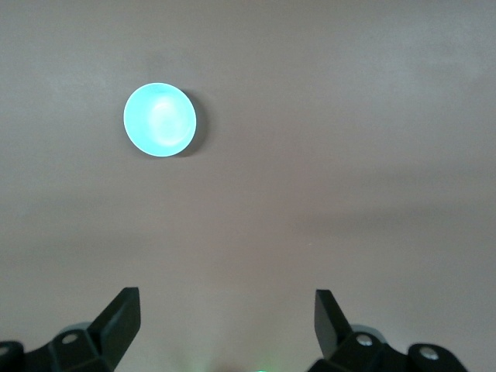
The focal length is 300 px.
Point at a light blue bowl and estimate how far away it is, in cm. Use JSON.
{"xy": [159, 111], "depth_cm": 52.8}
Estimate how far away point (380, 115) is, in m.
0.531
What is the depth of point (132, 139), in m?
0.503
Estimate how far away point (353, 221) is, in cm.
57.6
